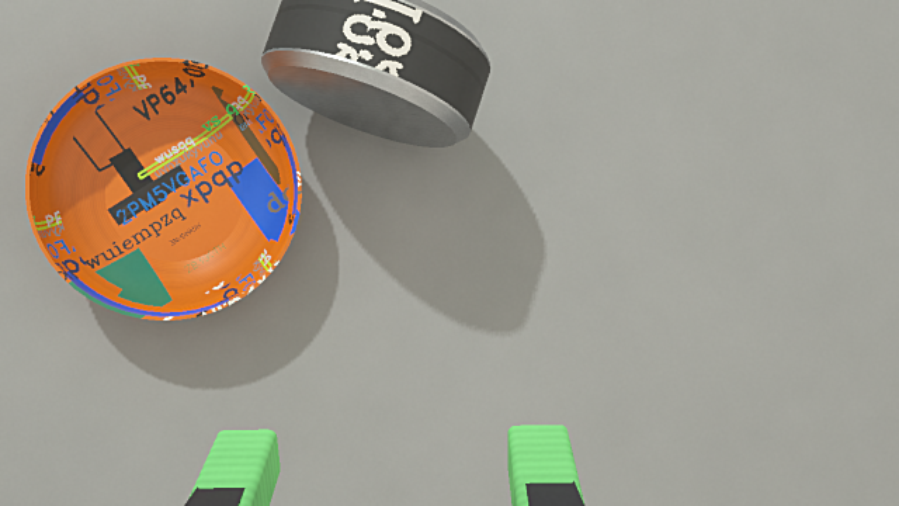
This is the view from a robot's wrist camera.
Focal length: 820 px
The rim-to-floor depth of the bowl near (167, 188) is 0.025 m.
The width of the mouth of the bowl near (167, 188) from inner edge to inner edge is 0.100 m.
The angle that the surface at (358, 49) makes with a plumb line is 77°.
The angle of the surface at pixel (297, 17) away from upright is 38°.
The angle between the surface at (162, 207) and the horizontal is 0°.
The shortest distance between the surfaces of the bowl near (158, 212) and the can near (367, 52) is 0.007 m.
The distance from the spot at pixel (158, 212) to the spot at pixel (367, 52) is 0.123 m.
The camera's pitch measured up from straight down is 12°.
